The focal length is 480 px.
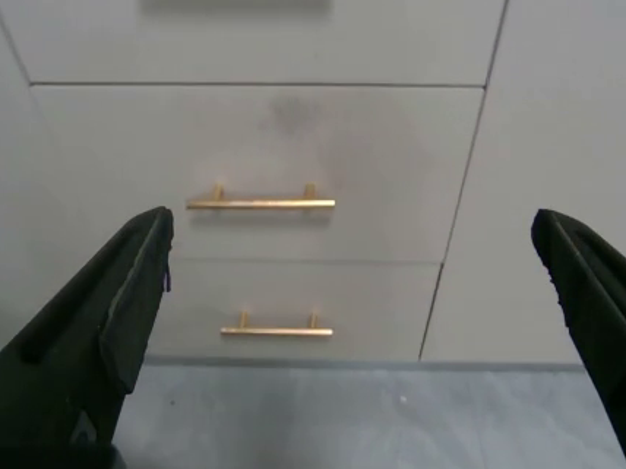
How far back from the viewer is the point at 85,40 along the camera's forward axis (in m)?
0.413

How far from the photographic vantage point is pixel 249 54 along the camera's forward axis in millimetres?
421

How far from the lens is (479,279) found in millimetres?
649

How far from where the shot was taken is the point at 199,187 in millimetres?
532

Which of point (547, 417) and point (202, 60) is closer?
point (202, 60)

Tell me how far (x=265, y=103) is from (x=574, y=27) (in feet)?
0.921

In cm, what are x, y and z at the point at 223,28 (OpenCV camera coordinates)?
(-7.6, -17.6, 40.4)

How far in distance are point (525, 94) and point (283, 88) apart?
231 millimetres

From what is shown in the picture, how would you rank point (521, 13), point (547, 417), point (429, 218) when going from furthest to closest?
point (547, 417) → point (429, 218) → point (521, 13)

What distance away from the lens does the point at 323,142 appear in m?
0.487

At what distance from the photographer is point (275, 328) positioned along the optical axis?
2.373ft

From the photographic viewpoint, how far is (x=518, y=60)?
424 mm

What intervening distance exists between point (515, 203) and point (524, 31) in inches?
8.15

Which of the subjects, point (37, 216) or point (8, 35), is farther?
point (37, 216)

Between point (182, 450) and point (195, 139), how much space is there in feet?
1.688

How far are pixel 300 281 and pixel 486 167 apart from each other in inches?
11.08

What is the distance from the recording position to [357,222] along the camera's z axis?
570mm

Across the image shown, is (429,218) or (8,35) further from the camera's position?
(429,218)

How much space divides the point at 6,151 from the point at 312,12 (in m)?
0.351

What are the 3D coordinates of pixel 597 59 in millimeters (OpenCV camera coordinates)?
(258, -159, 423)

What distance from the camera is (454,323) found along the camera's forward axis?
0.731 m

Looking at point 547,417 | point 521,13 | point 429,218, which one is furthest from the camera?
point 547,417

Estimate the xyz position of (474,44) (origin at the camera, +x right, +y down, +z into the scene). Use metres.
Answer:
(0.142, -0.167, 0.414)
